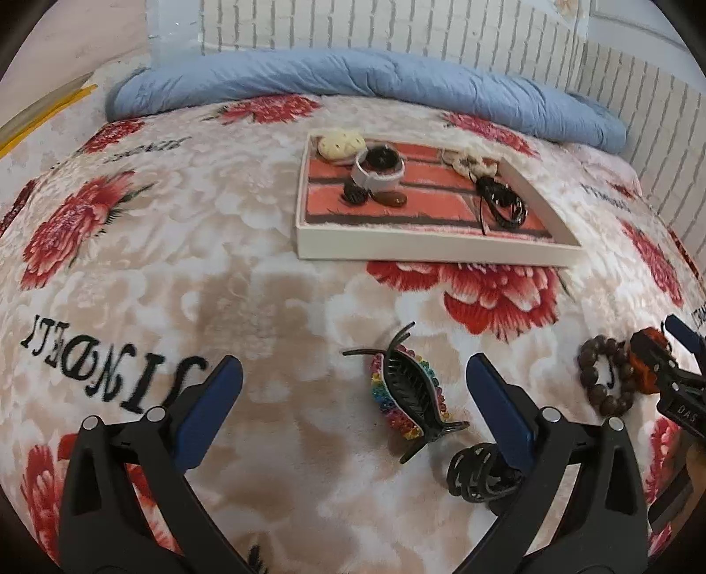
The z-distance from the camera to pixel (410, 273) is 23.1 centimeters.
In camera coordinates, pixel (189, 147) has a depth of 38.1 centimeters.
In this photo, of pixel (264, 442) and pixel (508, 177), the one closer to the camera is pixel (264, 442).
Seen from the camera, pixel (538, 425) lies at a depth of 6.0 centimeters.
